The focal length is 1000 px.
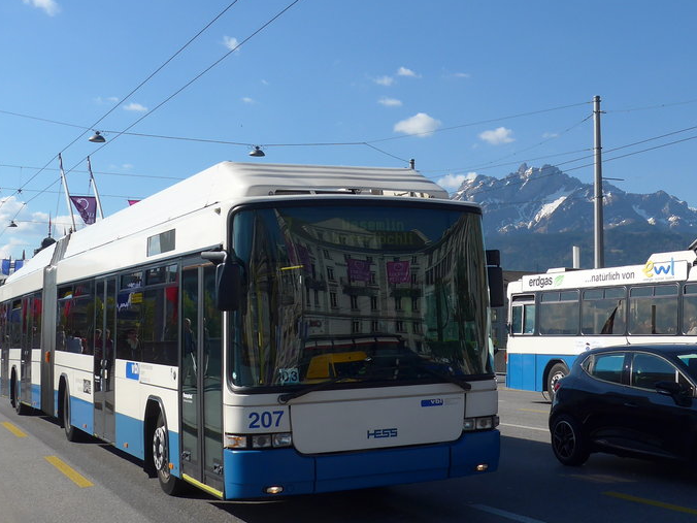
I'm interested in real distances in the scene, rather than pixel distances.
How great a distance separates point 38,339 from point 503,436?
8953 mm

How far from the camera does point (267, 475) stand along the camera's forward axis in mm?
8345

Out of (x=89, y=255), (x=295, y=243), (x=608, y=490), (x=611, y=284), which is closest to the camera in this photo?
(x=295, y=243)

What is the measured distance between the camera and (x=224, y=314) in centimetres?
874

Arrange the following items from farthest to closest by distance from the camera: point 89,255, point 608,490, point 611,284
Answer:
1. point 611,284
2. point 89,255
3. point 608,490

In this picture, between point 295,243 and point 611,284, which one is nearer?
point 295,243

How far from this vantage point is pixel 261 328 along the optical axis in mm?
8453

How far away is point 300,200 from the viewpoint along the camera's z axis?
8768 mm

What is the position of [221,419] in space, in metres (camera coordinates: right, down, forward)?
(-1.08, 1.33, 8.61)

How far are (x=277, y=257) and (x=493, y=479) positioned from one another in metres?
4.42

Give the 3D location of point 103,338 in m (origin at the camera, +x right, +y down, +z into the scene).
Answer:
(-3.25, 1.02, 13.53)

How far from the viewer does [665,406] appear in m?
10.9

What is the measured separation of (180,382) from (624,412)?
514 cm

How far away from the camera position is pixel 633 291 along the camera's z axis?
68.0 feet

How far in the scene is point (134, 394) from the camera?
38.9 ft

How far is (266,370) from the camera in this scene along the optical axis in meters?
8.41

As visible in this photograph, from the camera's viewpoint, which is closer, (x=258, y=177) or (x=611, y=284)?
(x=258, y=177)

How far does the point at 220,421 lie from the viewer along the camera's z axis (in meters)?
8.64

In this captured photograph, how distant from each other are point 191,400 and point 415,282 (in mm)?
2452

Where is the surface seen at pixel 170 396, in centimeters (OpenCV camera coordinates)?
(-179, 136, 1029)

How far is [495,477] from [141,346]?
4318 mm

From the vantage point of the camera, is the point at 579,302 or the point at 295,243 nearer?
the point at 295,243

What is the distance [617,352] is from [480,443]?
3679 mm
